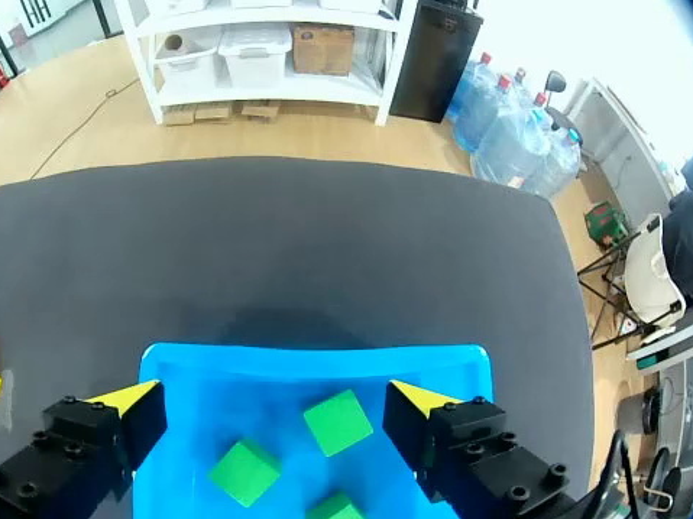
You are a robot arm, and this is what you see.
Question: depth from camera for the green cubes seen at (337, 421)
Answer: 144 millimetres

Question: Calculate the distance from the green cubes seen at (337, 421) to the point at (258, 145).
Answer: 1248 millimetres

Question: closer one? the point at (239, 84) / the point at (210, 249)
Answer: the point at (210, 249)

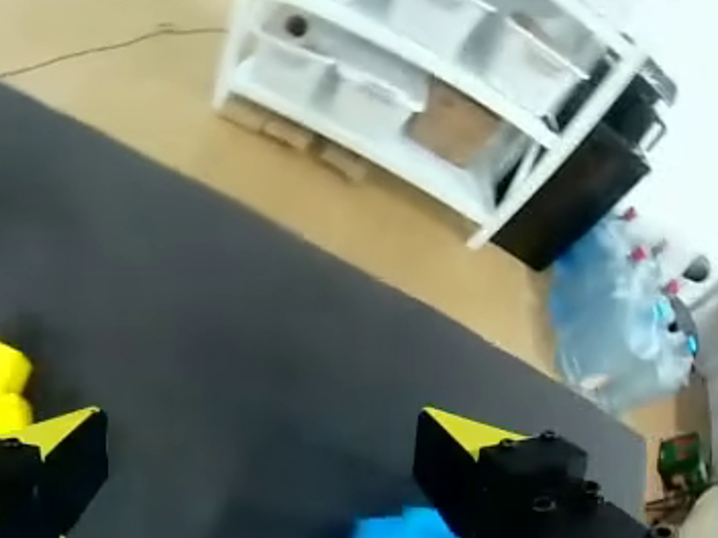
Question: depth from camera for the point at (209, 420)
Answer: 243 millimetres

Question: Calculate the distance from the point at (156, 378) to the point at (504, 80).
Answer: 1250 millimetres

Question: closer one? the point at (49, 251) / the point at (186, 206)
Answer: the point at (49, 251)

